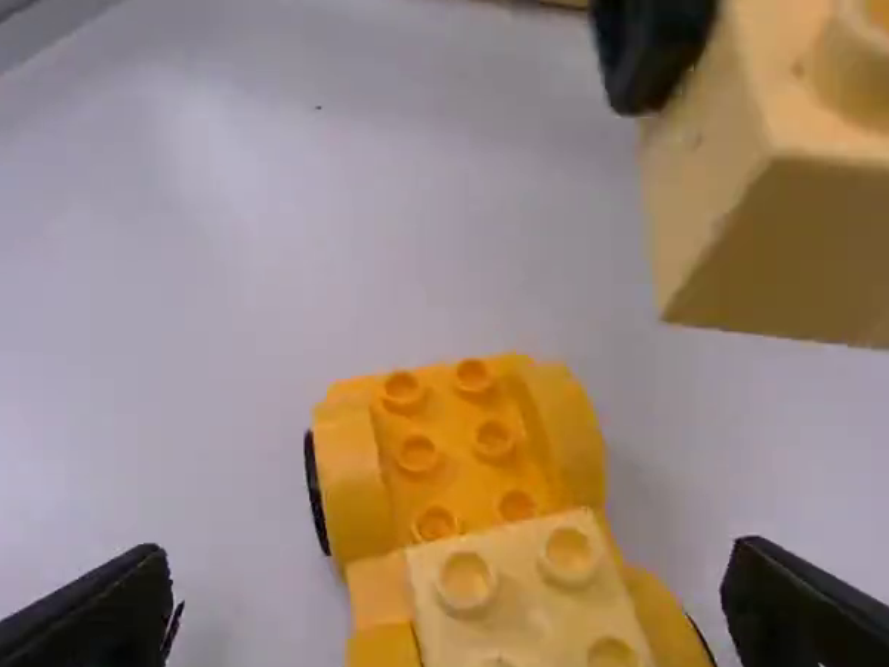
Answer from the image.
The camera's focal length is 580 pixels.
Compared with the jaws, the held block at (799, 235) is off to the right.
